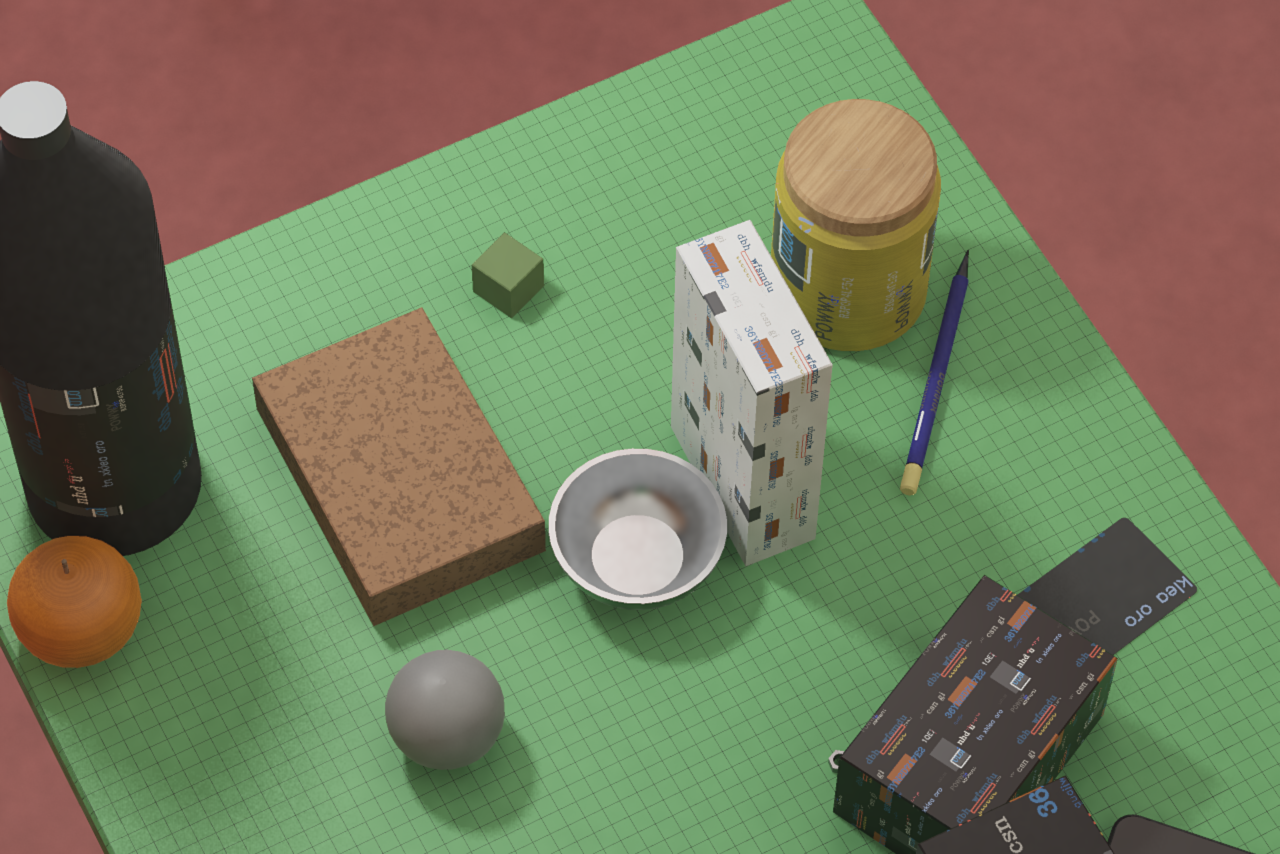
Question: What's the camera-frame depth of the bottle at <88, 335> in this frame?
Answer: approx. 1.66 meters

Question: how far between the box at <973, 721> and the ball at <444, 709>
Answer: approx. 0.25 meters

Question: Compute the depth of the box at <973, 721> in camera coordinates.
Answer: approx. 1.71 meters

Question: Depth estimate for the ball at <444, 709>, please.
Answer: approx. 1.72 meters

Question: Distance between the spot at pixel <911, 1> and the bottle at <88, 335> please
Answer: approx. 1.56 meters

